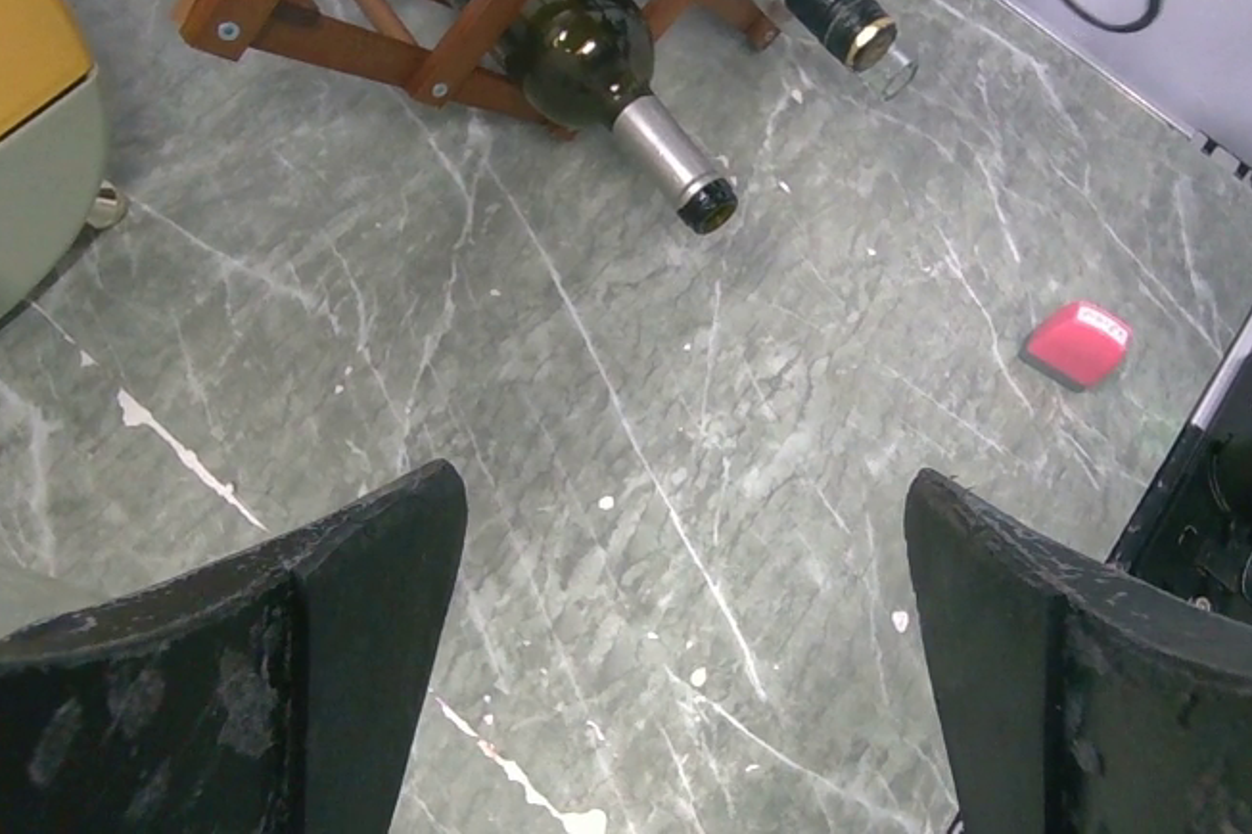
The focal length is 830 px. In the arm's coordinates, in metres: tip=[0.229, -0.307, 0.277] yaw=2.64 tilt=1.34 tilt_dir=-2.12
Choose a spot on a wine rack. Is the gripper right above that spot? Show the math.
Wine rack: at (248, 8)
Going straight down, the gripper lands at: (592, 659)
Gap right in the picture: about -0.151 m
Gap up in the picture: about 0.200 m
Picture right, in the arm's axes = (cos(yaw), sin(yaw)) = (cos(2.64), sin(2.64)) = (-0.877, 0.481)
Picture up, in the arm's axes = (-sin(yaw), cos(yaw)) = (-0.481, -0.877)
Move = gap right * picture right + gap up * picture up = -0.151 * (-0.877, 0.481) + 0.200 * (-0.481, -0.877) = (0.036, -0.248) m
New position = tip + move = (0.229, -0.307) + (0.036, -0.248) = (0.265, -0.555) m
Length of the move = sqrt(0.036^2 + (-0.248)^2) = 0.251 m
Lined up (within 0.02 m)? 0.251 >= 0.02, so no
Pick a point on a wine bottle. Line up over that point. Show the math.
Wine bottle: at (574, 48)
Going straight down, the gripper lands at: (592, 659)
Gap right in the picture: about -0.036 m
Gap up in the picture: about 0.265 m
Picture right, in the arm's axes = (cos(yaw), sin(yaw)) = (cos(2.64), sin(2.64)) = (-0.877, 0.481)
Picture up, in the arm's axes = (-sin(yaw), cos(yaw)) = (-0.481, -0.877)
Move = gap right * picture right + gap up * picture up = -0.036 * (-0.877, 0.481) + 0.265 * (-0.481, -0.877) = (-0.096, -0.250) m
New position = tip + move = (0.229, -0.307) + (-0.096, -0.250) = (0.133, -0.557) m
Length of the move = sqrt((-0.096)^2 + (-0.250)^2) = 0.268 m
Lined up before the move (within 0.02 m)? 0.268 >= 0.02, so no
